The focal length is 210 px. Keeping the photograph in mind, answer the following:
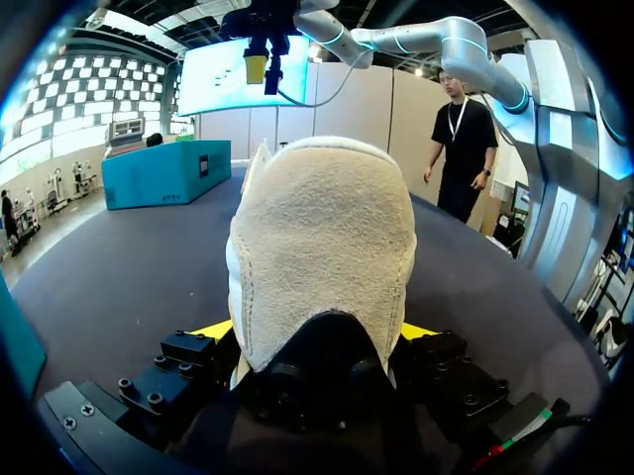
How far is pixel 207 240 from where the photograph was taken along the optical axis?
0.25m

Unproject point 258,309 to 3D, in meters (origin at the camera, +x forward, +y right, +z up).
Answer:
(0.064, -0.019, -0.022)

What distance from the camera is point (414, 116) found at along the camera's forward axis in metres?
1.81

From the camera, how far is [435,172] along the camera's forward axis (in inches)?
81.98

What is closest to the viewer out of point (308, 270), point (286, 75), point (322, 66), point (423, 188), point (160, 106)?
point (308, 270)

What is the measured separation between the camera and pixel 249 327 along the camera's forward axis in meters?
0.07

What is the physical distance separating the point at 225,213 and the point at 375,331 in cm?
34.7

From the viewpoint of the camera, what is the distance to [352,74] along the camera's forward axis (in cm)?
166.0

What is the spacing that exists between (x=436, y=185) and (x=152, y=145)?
3.27m

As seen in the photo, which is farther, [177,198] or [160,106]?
[160,106]

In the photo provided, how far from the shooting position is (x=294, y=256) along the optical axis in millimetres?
62

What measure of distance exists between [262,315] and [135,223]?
405 mm

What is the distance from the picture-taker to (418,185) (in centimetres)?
216.9

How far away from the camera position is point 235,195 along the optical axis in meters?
0.47

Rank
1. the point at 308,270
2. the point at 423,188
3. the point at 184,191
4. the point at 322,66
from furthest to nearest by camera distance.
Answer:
the point at 423,188, the point at 322,66, the point at 184,191, the point at 308,270

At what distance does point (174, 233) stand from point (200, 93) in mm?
1609

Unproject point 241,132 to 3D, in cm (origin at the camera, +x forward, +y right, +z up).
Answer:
(208.1, -86.0, 127.8)

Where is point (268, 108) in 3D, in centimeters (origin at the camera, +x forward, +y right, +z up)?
(194.7, -51.7, 149.0)

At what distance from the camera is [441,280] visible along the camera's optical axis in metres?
0.20

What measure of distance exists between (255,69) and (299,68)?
148.3 centimetres

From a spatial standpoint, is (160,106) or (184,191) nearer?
(184,191)

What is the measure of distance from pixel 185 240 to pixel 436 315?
0.31 m

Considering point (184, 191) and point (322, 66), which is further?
point (322, 66)
